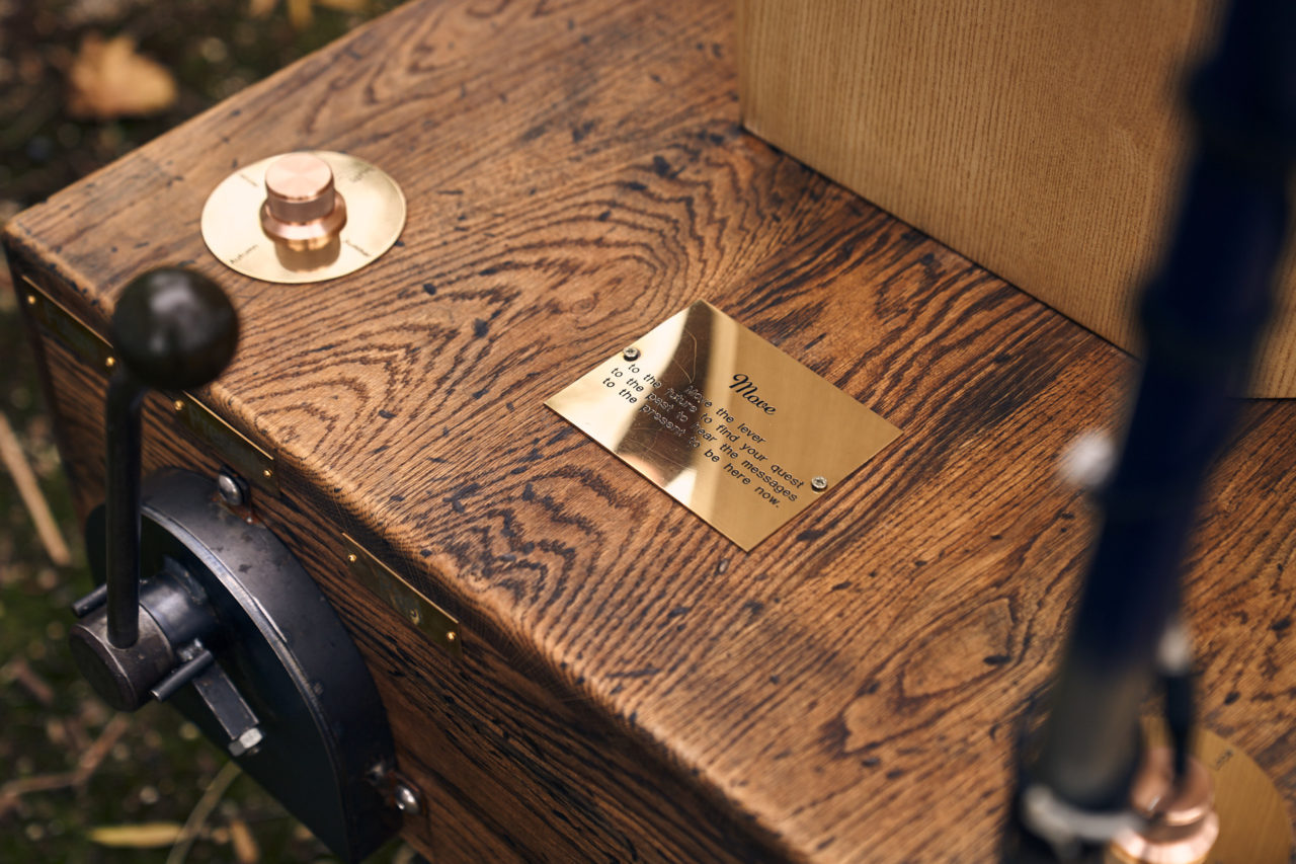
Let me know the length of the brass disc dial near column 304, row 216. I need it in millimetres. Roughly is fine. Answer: 90 millimetres
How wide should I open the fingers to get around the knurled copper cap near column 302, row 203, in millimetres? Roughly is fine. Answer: 36 millimetres
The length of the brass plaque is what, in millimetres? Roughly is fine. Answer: 119 millimetres
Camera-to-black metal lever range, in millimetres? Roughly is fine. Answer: 633 millimetres
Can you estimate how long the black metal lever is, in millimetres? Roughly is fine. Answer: 124 millimetres
